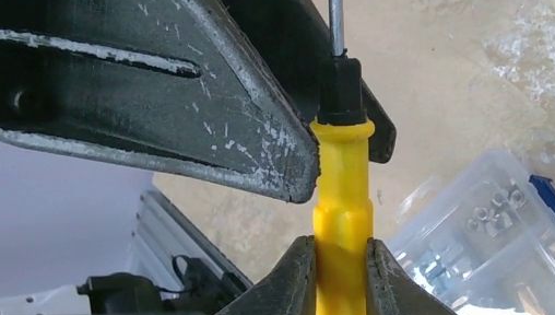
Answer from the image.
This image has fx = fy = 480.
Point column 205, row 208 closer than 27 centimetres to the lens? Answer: No
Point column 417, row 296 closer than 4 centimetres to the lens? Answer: No
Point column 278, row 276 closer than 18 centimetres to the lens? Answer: Yes
